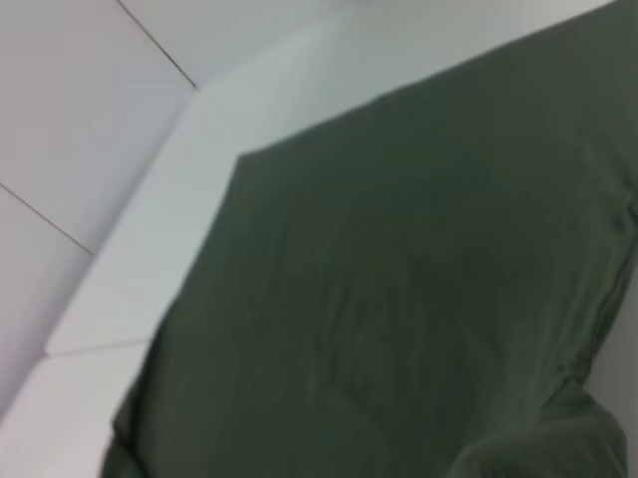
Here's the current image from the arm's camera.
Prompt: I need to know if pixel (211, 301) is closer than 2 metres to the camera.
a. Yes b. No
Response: a

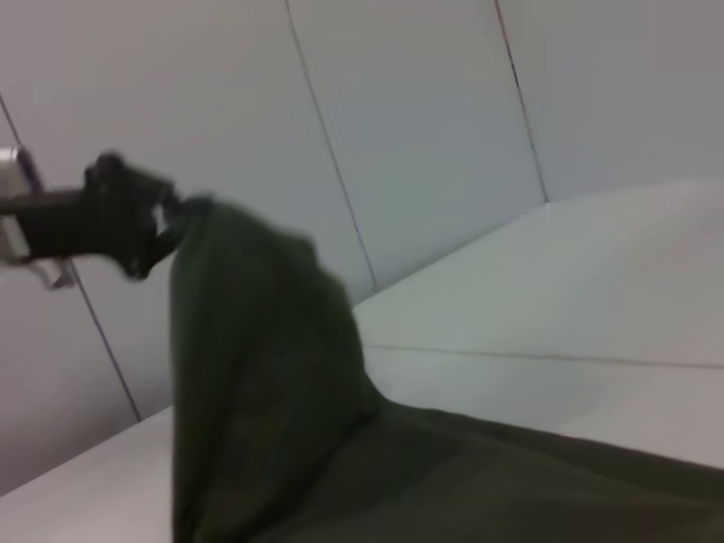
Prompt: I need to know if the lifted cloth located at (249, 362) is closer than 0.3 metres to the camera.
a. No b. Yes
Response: a

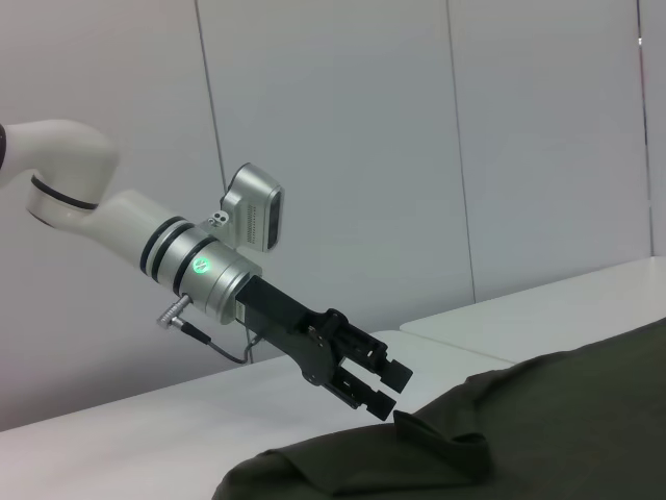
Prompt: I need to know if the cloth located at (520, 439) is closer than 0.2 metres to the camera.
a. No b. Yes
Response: a

